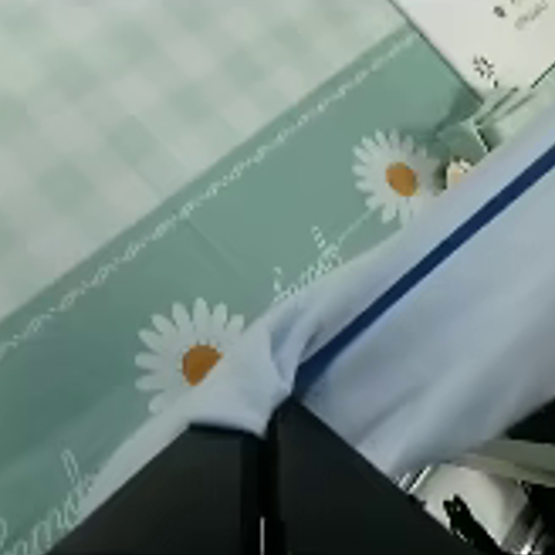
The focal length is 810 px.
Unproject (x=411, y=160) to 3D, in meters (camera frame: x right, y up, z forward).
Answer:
(0.133, 0.116, 0.813)

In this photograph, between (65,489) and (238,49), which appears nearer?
(65,489)

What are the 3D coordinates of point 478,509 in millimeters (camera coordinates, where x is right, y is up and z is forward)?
(174, -201, 702)

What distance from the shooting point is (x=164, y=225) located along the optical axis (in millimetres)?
673

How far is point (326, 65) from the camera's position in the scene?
80.9 centimetres

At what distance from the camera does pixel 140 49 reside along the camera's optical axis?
28.41 inches

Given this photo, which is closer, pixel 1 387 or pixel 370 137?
pixel 1 387

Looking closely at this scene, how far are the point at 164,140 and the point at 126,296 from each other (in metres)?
0.148

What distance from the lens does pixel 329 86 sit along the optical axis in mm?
801

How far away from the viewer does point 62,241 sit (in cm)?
63.0

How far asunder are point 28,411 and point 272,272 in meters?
0.235

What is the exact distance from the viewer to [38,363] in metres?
0.589

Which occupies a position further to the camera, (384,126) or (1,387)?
(384,126)

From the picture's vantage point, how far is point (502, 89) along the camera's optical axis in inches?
33.56

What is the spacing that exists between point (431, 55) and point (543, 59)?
163mm

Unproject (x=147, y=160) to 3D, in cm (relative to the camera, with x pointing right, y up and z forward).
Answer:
(-11.0, 9.8, 68.6)

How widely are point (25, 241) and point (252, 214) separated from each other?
0.641 ft

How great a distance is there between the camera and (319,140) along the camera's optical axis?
0.772 m

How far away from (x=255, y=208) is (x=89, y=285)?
0.549 ft

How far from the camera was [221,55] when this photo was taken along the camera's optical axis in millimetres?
758

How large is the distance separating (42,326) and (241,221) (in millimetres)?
196
